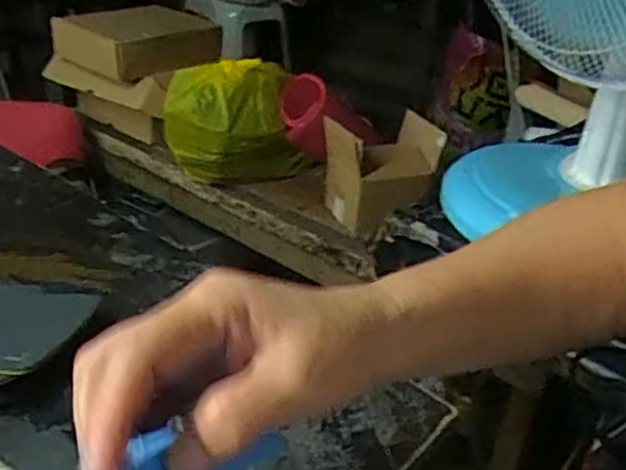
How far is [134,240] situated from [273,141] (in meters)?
0.639

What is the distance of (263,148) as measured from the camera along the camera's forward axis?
3.757ft

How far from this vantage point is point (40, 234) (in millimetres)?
543

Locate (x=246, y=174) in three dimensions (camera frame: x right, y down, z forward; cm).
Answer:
(-12.0, -10.7, 117.7)

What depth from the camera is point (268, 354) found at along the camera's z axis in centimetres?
23.1

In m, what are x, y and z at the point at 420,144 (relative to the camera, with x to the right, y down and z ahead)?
(0.169, -0.143, 1.042)

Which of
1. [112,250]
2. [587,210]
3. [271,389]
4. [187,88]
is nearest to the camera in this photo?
[271,389]

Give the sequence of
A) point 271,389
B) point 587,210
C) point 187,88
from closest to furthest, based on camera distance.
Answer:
point 271,389
point 587,210
point 187,88

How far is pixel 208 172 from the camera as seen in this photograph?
3.873ft

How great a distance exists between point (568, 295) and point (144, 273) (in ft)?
1.016

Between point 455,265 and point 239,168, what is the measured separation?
34.29 inches

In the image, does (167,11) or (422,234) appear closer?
(422,234)

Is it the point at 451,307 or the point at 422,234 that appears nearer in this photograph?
the point at 451,307

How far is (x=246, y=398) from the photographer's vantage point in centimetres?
22.3

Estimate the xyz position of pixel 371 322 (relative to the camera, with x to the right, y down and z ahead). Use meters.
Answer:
(0.023, 0.035, 0.261)

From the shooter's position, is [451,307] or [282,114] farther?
[282,114]

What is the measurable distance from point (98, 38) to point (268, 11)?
916 mm

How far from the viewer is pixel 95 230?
1.823 ft

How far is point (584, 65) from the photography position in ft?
1.967

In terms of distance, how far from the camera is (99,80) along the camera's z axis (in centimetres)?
131.1

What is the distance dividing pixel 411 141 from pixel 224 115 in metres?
0.313

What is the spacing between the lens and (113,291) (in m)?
0.479

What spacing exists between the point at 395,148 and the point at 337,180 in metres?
0.110
